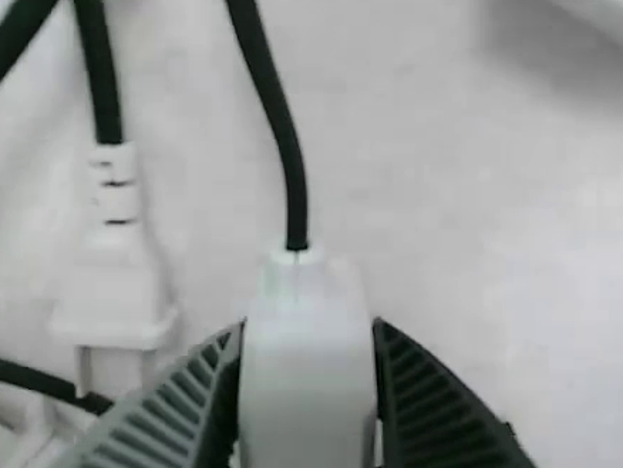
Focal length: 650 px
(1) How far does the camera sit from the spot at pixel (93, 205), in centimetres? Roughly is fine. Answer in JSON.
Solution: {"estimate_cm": 11}
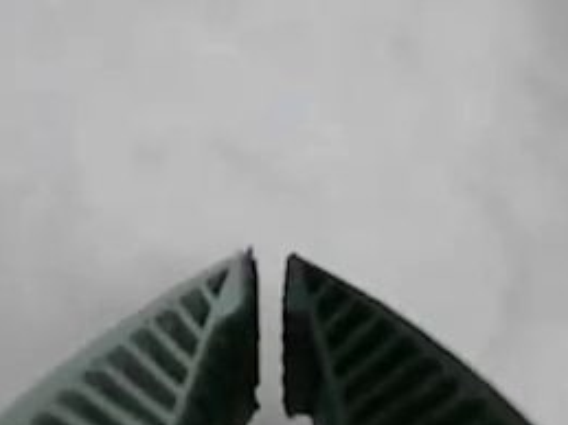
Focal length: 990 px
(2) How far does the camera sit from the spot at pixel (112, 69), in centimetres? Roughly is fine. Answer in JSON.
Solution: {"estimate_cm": 14}
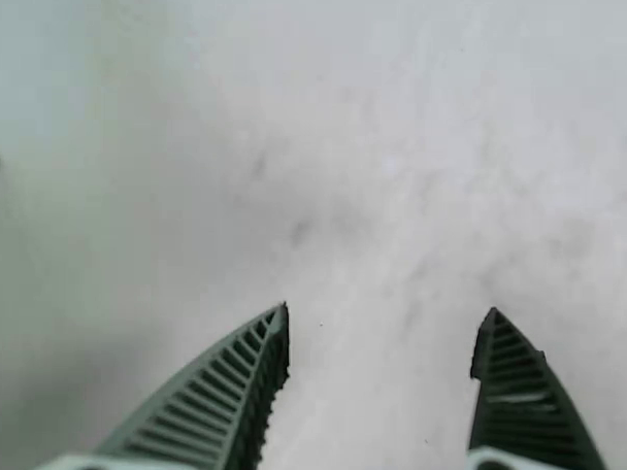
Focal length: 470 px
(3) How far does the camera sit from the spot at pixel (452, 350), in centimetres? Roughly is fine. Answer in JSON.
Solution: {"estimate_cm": 16}
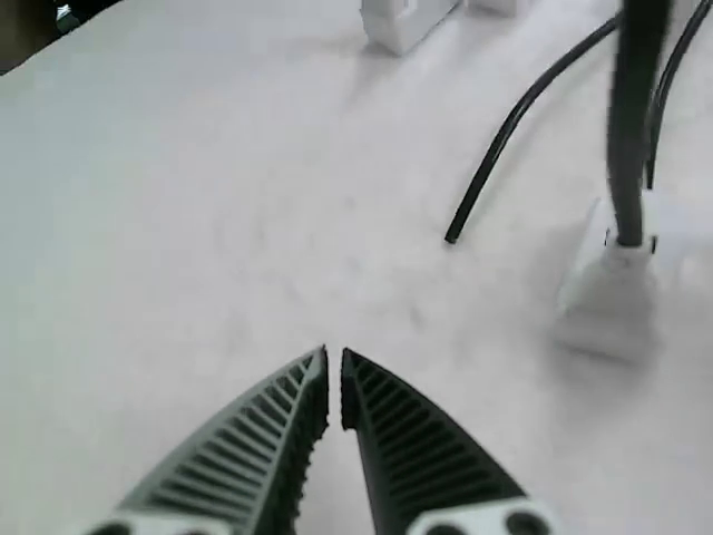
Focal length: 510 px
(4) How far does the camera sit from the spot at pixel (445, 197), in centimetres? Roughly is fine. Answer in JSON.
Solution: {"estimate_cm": 18}
